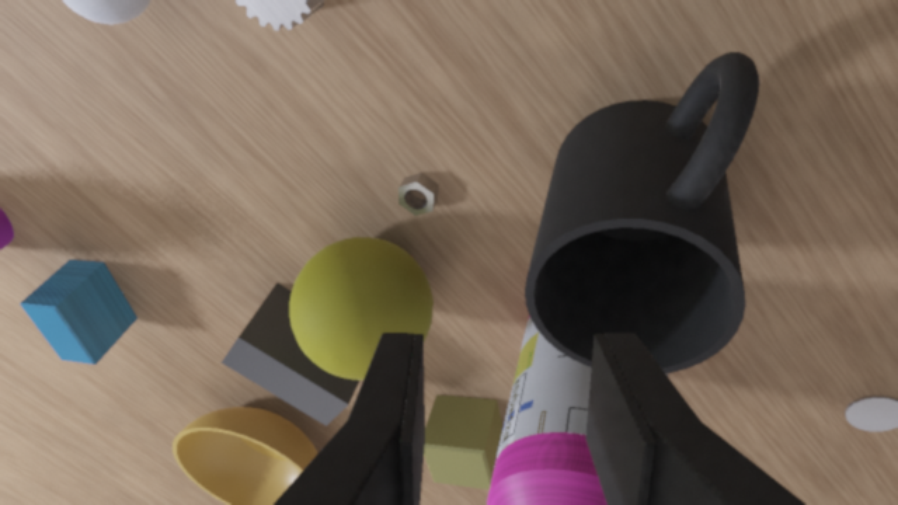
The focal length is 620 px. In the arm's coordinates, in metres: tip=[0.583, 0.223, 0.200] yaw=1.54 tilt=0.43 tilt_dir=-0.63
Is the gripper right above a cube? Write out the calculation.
Cube: pixel (463, 441)
Where the gripper would land: (580, 75)
Error right in the picture: about -0.036 m
Error up in the picture: about -0.202 m
Picture right, in the arm's axes = (cos(yaw), sin(yaw)) = (cos(1.54), sin(1.54)) = (0.031, 1.000)
Picture up, in the arm's axes = (-sin(yaw), cos(yaw)) = (-1.000, 0.031)
Move = error right * picture right + error up * picture up = -0.036 * (0.031, 1.000) + (-0.202) * (-1.000, 0.031) = (0.201, -0.042) m
New position = tip + move = (0.583, 0.223) + (0.201, -0.042) = (0.784, 0.181) m
Length of the move = sqrt(0.201^2 + (-0.042)^2) = 0.205 m
Lined up (within 0.02 m)? 0.205 >= 0.02, so no
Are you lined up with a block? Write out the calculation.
Block: pixel (286, 362)
Where the gripper would land: (580, 75)
Error right in the picture: about -0.128 m
Error up in the picture: about -0.153 m
Picture right, in the arm's axes = (cos(yaw), sin(yaw)) = (cos(1.54), sin(1.54)) = (0.031, 1.000)
Picture up, in the arm's axes = (-sin(yaw), cos(yaw)) = (-1.000, 0.031)
Move = error right * picture right + error up * picture up = -0.128 * (0.031, 1.000) + (-0.153) * (-1.000, 0.031) = (0.149, -0.133) m
New position = tip + move = (0.583, 0.223) + (0.149, -0.133) = (0.732, 0.090) m
Length of the move = sqrt(0.149^2 + (-0.133)^2) = 0.200 m
Lined up (within 0.02 m)? 0.200 >= 0.02, so no
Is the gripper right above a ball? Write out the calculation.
Ball: pixel (357, 302)
Where the gripper would land: (580, 75)
Error right in the picture: about -0.076 m
Error up in the picture: about -0.084 m
Picture right, in the arm's axes = (cos(yaw), sin(yaw)) = (cos(1.54), sin(1.54)) = (0.031, 1.000)
Picture up, in the arm's axes = (-sin(yaw), cos(yaw)) = (-1.000, 0.031)
Move = error right * picture right + error up * picture up = -0.076 * (0.031, 1.000) + (-0.084) * (-1.000, 0.031) = (0.082, -0.079) m
New position = tip + move = (0.583, 0.223) + (0.082, -0.079) = (0.665, 0.144) m
Length of the move = sqrt(0.082^2 + (-0.079)^2) = 0.114 m
Lined up (within 0.02 m)? 0.114 >= 0.02, so no
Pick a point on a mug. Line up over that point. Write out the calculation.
Mug: pixel (637, 190)
Where the gripper would land: (580, 75)
Error right in the picture: about 0.023 m
Error up in the picture: about -0.007 m
Picture right, in the arm's axes = (cos(yaw), sin(yaw)) = (cos(1.54), sin(1.54)) = (0.031, 1.000)
Picture up, in the arm's axes = (-sin(yaw), cos(yaw)) = (-1.000, 0.031)
Move = error right * picture right + error up * picture up = 0.023 * (0.031, 1.000) + (-0.007) * (-1.000, 0.031) = (0.008, 0.023) m
New position = tip + move = (0.583, 0.223) + (0.008, 0.023) = (0.591, 0.246) m
Length of the move = sqrt(0.008^2 + 0.023^2) = 0.024 m
Lined up before moving (within 0.02 m)? 0.024 >= 0.02, so no
